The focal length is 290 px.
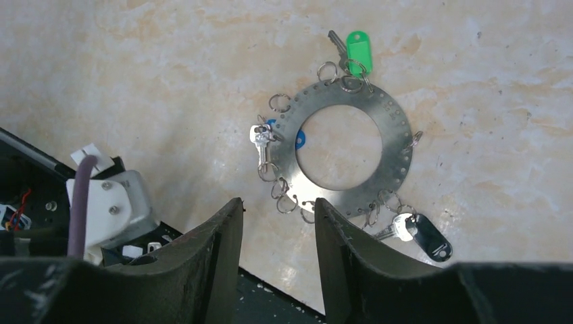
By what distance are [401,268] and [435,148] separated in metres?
0.236

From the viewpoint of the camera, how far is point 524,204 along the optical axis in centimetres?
24.7

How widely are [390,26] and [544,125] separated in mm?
162

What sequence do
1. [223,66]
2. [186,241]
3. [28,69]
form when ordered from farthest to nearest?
1. [28,69]
2. [223,66]
3. [186,241]

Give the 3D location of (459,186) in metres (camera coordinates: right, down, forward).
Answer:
(0.155, 0.020, 0.261)

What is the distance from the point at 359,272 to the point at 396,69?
0.860ft

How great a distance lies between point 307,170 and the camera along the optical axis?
0.989 ft

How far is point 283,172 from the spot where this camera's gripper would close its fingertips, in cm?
15.9

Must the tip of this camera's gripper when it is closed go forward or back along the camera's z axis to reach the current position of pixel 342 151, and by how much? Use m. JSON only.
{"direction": "forward", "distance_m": 0.143}

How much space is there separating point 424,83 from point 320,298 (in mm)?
232

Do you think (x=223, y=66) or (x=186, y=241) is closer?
(x=186, y=241)

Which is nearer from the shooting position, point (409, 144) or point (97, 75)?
point (409, 144)

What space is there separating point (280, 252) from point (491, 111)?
0.239 m

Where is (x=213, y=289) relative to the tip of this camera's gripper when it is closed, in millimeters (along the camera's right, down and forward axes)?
(-17, 16, -65)

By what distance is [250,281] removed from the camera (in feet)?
1.019

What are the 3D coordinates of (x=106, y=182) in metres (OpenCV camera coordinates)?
(-0.120, 0.012, 0.193)

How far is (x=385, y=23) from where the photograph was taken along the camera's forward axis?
28.8 centimetres

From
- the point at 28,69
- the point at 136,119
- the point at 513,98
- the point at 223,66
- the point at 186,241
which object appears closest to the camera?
the point at 186,241

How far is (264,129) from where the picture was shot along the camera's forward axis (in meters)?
0.316

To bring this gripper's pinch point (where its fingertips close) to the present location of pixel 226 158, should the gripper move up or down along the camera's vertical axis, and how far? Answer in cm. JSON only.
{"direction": "up", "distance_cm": 2.7}

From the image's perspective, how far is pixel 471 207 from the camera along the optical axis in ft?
0.846

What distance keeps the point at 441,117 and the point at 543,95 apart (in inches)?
3.20

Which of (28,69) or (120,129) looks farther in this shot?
(28,69)

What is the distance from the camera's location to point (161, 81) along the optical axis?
14.12 inches

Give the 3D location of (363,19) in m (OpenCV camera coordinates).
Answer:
(0.077, -0.147, 0.294)

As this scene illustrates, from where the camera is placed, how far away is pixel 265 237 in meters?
0.310

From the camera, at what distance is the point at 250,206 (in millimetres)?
317
